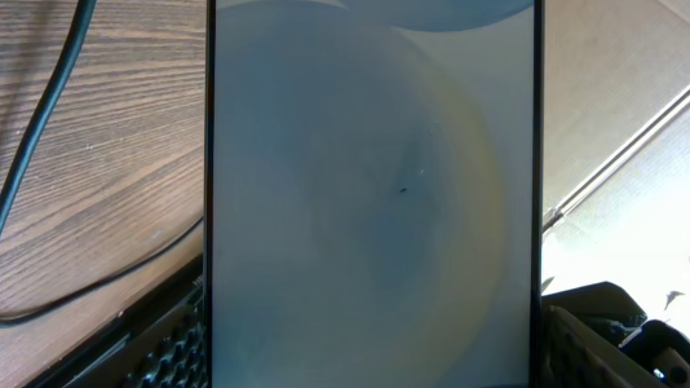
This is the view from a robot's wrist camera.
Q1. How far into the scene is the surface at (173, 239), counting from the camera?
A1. ~14.7 in.

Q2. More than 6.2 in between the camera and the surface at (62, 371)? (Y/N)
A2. Y.

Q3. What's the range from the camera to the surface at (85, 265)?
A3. ~10.8 in.

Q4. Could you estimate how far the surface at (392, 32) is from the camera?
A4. ~3.5 in.

